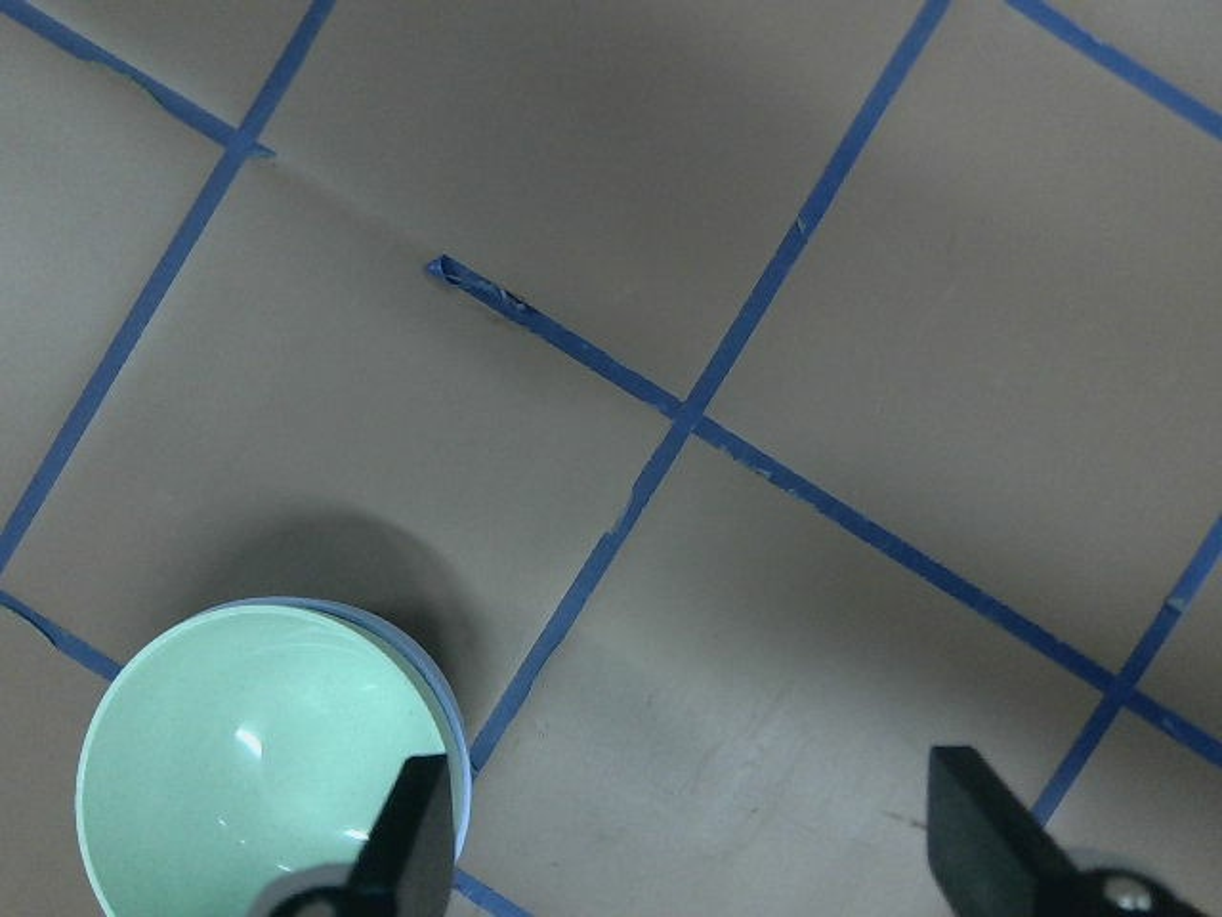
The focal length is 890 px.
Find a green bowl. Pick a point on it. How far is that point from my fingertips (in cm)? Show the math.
Where the fingertips would meet: at (684, 779), depth ≈ 16.0 cm
Green bowl: at (249, 746), depth ≈ 39.8 cm
Forward = object depth − fingertip depth = 39.8 − 16.0 = 23.8 cm
Right of the fingertips ≈ -17.7 cm
Down from the fingertips ≈ 7.0 cm
Distance = √(forward² + right² + down²) = √(23.8² + (-17.7)² + 7.0²) = 30.5 cm
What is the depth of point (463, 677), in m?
0.41
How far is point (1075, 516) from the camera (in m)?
0.41
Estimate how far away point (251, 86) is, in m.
0.41
